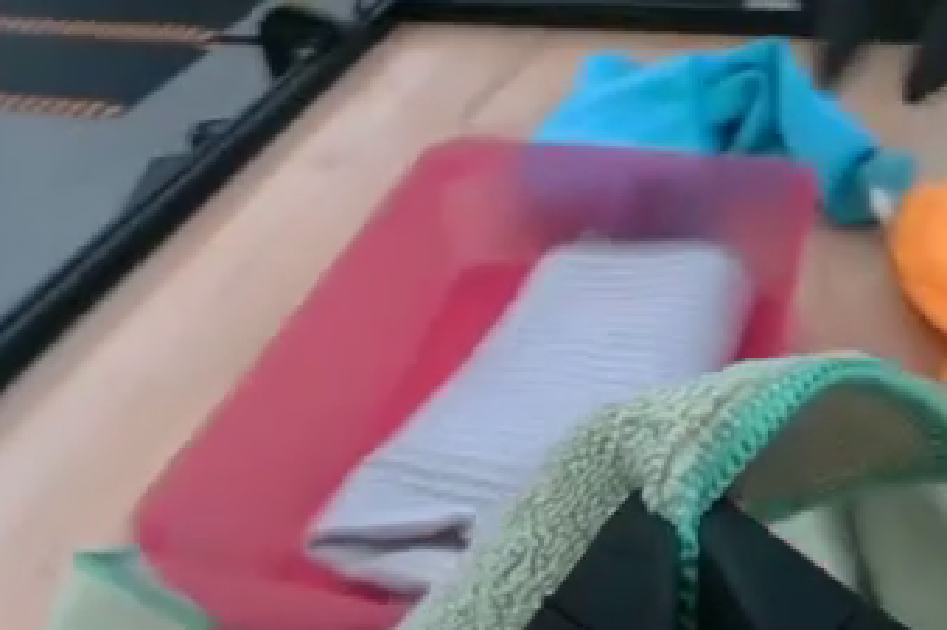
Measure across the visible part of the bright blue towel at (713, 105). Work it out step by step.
Real size ~ 21.5 cm
Endpoints: (580, 69), (913, 159)
Size in the image = sqrt((913 - 580)**2 + (159 - 69)**2) = 345 px
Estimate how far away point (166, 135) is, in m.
2.464
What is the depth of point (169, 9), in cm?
310.1
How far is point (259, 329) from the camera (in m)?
0.459
